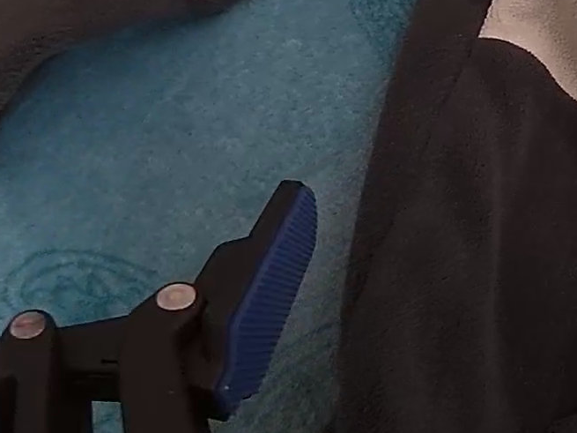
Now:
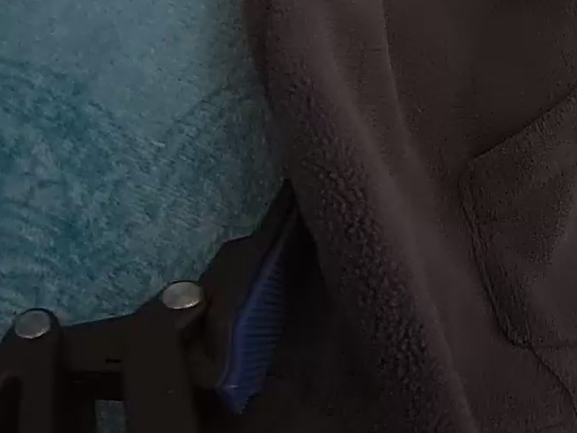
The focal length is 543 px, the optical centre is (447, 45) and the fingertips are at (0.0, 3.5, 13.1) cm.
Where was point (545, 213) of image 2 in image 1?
out of view
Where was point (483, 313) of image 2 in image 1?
out of view
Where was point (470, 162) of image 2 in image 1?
[552, 423]
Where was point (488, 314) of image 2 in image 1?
out of view
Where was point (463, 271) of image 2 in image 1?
out of view
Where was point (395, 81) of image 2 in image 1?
[503, 340]
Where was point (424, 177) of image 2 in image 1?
[501, 428]
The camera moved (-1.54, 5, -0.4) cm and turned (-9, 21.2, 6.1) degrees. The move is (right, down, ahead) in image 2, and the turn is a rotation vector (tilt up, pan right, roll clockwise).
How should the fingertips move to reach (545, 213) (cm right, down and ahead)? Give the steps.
Match in image 1: out of view, so can't triangulate
Depth ≈ 14.3 cm
Right of the camera ≈ 2.7 cm
Down from the camera ≈ 4.6 cm
Offset = (right, down, depth) - fingertips = (2.7, 4.6, 14.3) - (0.0, 3.5, 13.1) = (2.7, 1.1, 1.2) cm
Between the fingers? maybe
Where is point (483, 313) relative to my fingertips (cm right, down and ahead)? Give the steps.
Match in image 1: out of view, so can't triangulate
Depth ≈ 12.5 cm
Right of the camera ≈ 0.9 cm
Down from the camera ≈ 6.8 cm
Offset = (right, down, depth) - fingertips = (0.9, 6.8, 12.5) - (0.0, 3.5, 13.1) = (0.9, 3.3, -0.6) cm
Between the fingers? no
